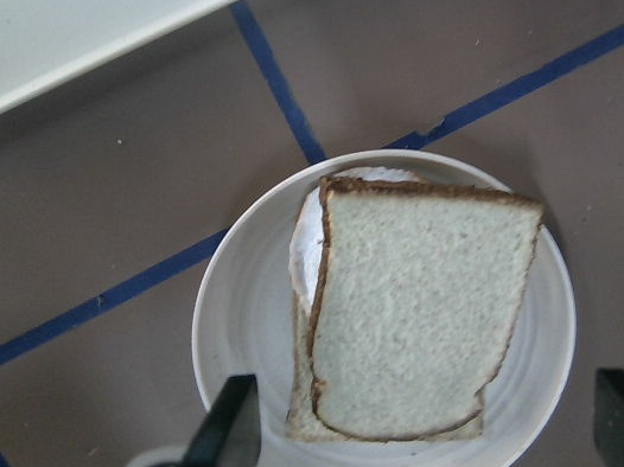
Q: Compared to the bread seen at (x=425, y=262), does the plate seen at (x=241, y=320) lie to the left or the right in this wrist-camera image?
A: Left
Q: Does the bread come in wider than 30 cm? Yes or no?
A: No
